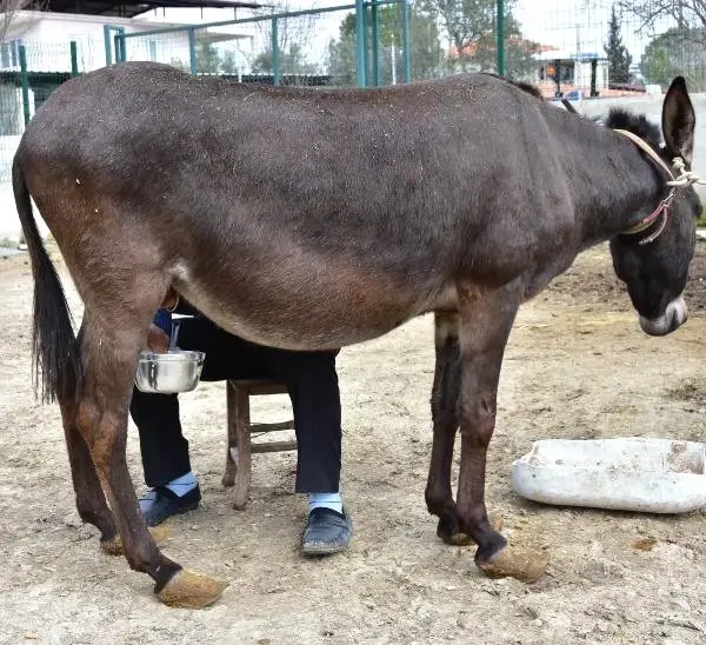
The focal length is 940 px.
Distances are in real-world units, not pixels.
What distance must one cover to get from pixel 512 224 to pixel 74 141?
4.95 feet

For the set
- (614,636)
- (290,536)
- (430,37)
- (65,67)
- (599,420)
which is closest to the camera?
(614,636)

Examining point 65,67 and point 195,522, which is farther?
point 65,67

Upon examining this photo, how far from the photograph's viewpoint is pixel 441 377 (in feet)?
12.6

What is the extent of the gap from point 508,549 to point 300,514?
3.32 feet

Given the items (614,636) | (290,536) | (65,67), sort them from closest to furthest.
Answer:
1. (614,636)
2. (290,536)
3. (65,67)

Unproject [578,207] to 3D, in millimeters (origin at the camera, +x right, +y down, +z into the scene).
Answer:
(868, -442, 3607)

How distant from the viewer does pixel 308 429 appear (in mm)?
3766

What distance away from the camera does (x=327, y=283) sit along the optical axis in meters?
3.21

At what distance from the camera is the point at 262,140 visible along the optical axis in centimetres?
308

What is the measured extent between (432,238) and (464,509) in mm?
1043

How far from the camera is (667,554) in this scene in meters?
3.58

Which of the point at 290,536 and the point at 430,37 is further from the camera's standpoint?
the point at 430,37

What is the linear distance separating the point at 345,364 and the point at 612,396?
6.14 ft

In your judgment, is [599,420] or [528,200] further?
[599,420]

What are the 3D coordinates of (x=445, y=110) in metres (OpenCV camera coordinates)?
(0.33, -0.77, 3.38)

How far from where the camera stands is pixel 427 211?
10.7ft

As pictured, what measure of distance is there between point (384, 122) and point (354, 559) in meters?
1.65

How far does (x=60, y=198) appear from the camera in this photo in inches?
119

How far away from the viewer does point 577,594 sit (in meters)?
3.27

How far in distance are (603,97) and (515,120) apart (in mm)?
7665

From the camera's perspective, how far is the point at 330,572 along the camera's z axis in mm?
3506

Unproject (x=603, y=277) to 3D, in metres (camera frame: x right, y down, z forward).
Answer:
(2.38, -0.43, 8.91)
